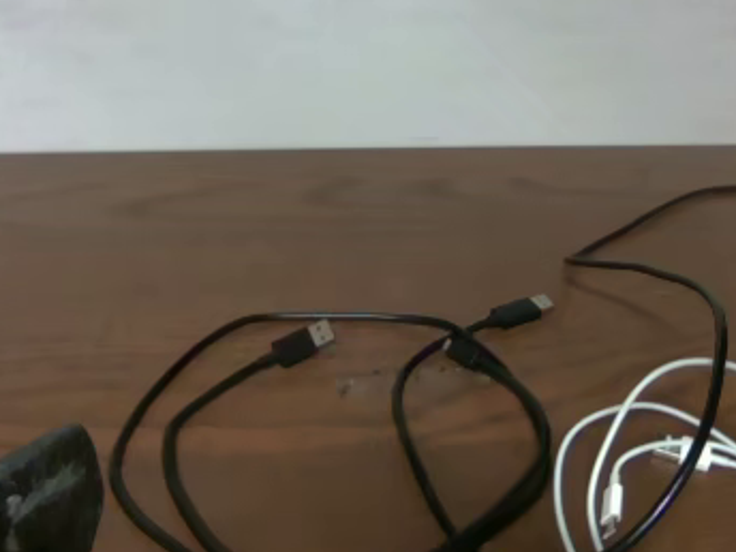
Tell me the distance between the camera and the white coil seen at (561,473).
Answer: 31.1cm.
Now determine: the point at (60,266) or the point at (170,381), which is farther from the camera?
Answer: The point at (60,266).
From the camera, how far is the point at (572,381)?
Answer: 36.5cm.
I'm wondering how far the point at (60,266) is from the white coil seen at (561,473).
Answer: 33.5cm.
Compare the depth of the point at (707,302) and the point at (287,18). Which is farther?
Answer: The point at (287,18).
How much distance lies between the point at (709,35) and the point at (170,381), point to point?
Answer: 52.3cm.
